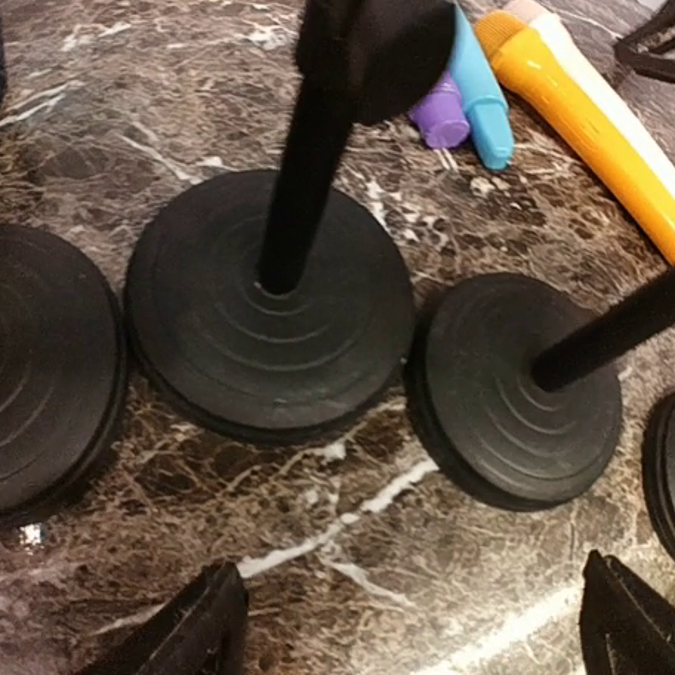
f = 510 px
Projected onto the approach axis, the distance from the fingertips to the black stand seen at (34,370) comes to 51 mm.
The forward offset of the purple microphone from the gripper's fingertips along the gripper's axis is 212 mm.
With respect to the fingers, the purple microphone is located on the right.
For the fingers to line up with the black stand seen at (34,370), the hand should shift 119 mm left.
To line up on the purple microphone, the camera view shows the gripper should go up.
